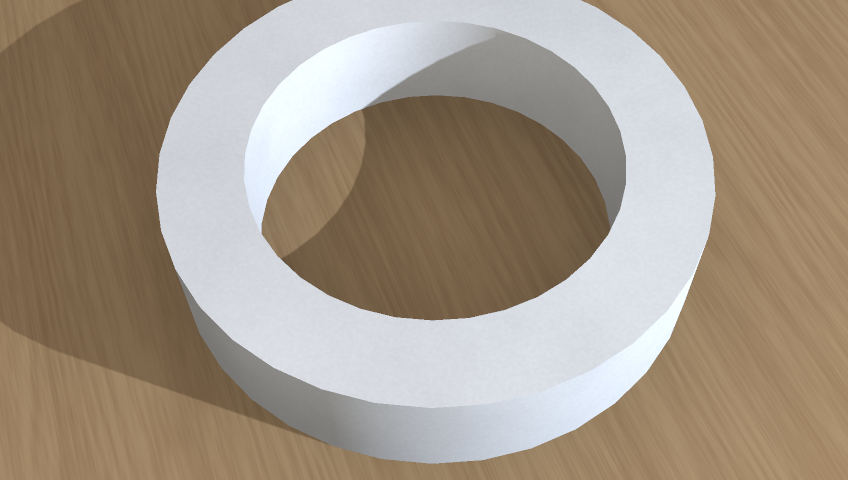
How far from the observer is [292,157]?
0.242 meters

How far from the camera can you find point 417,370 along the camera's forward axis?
0.602ft

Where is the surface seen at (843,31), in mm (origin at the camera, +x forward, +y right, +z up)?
(263, 104, 52)

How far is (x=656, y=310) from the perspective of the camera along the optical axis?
0.190 m

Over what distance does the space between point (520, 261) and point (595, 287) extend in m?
0.034

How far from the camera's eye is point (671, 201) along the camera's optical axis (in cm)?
20.4

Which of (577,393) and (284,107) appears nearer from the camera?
(577,393)

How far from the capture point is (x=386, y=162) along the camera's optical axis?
0.241 meters

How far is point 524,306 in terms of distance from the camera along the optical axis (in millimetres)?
191

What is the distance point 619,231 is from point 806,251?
5.2cm

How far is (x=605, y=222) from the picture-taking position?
9.07 inches

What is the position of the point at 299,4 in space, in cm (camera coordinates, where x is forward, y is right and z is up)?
(23.6, -2.8, 5.3)

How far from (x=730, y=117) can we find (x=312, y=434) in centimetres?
12.3

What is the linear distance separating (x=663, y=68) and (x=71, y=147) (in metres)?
0.135

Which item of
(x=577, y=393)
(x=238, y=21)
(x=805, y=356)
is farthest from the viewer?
(x=238, y=21)

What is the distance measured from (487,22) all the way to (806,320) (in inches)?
3.63

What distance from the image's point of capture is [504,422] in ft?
0.616

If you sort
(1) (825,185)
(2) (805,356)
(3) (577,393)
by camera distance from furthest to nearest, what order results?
(1) (825,185) > (2) (805,356) > (3) (577,393)

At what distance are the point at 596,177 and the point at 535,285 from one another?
31 mm

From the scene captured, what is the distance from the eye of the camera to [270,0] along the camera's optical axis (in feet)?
0.891

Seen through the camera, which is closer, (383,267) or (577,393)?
(577,393)

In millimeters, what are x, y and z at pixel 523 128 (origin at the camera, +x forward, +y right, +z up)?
(246, 23, 26)
